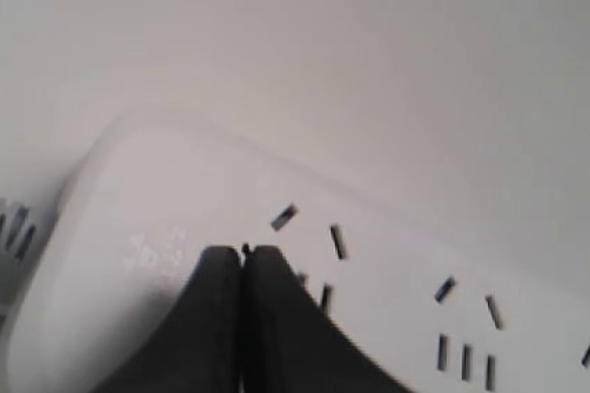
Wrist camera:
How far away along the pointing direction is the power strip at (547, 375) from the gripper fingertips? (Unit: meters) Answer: Roughly 0.032 meters ahead of the tips.
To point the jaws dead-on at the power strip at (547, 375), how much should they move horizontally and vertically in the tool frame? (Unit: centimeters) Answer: It's 7.3 centimeters right and 3.6 centimeters down.
